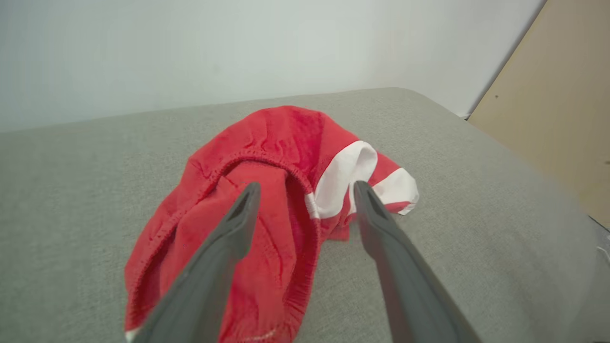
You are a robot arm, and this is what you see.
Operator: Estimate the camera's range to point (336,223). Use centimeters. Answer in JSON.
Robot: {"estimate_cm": 18.9}
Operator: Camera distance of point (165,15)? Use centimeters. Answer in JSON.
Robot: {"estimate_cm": 40.1}
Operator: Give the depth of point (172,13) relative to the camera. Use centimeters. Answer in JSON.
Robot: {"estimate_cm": 40.3}
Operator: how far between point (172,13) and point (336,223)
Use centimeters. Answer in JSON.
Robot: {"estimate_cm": 48.3}
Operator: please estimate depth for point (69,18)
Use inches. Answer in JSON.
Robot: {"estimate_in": 13.3}
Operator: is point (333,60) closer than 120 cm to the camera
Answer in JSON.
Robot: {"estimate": true}
